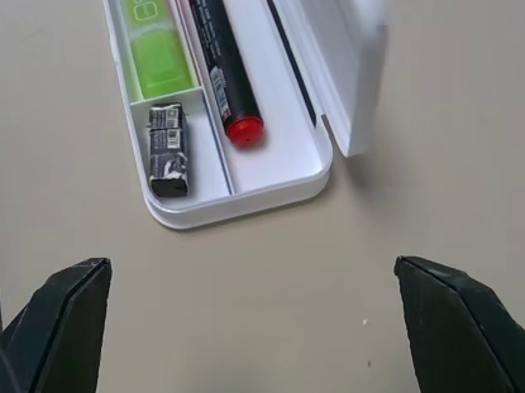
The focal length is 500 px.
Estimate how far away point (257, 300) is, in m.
0.211
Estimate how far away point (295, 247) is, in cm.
21.9
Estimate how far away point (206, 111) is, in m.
0.242
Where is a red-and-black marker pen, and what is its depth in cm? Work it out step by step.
Location: (243, 124)
Edge pixels: (204, 52), (235, 41)
Size in pixels = √((235 − 204)² + (52 − 41)²) = 33 px
True size ≈ 1.6 cm
Depth = focal length × true size / size in pixels = 500 × 1.6 / 33 = 24.2 cm
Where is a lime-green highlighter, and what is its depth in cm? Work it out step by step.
Location: (162, 70)
Edge pixels: (126, 23), (169, 11)
Size in pixels = √((169 − 126)² + (23 − 11)²) = 45 px
True size ≈ 2.3 cm
Depth = focal length × true size / size in pixels = 500 × 2.3 / 45 = 25.6 cm
